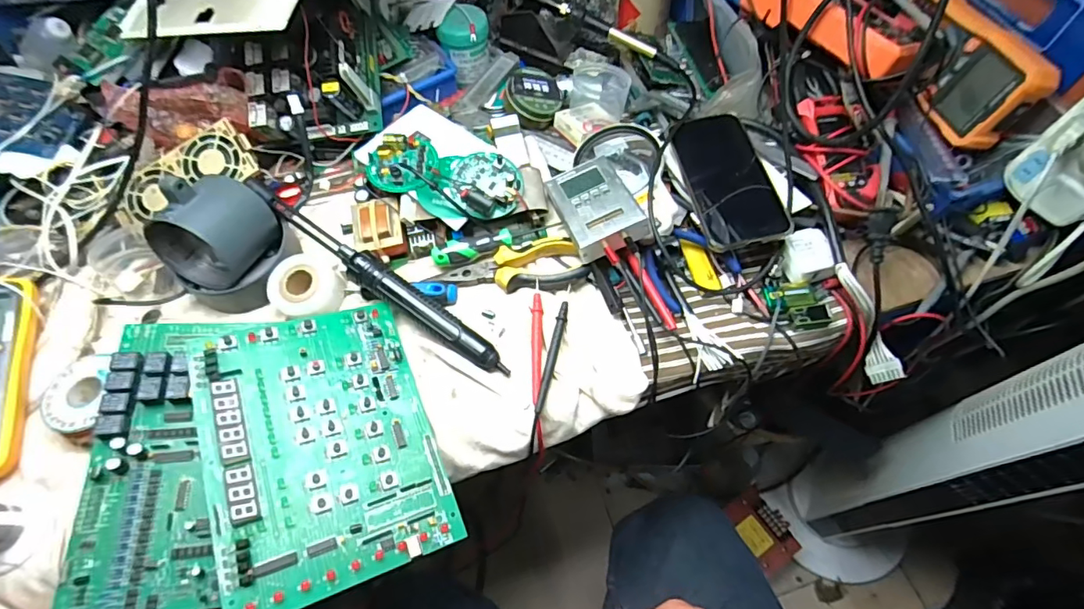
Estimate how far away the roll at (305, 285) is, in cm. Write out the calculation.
Opposite edges: (266, 285), (345, 285)
Real span ≈ 7.5 cm
Span in pixels = 345 - 266 = 79 px
Focal length ≈ 520 px
Depth = focal length × real span / span in pixels = 520 × 7.5 / 79 = 49.4 cm
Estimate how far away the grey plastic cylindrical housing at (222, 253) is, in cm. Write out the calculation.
Opposite edges: (147, 244), (299, 244)
Real span ≈ 14.1 cm
Span in pixels = 299 - 147 = 152 px
Depth = focal length × real span / span in pixels = 520 × 14.1 / 152 = 48.2 cm
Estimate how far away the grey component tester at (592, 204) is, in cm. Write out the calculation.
Opposite edges: (593, 159), (638, 240)
Real span ≈ 9.1 cm
Span in pixels = √((638 - 593)² + (240 - 159)²) = 93 px
Depth = focal length × real span / span in pixels = 520 × 9.1 / 93 = 50.9 cm
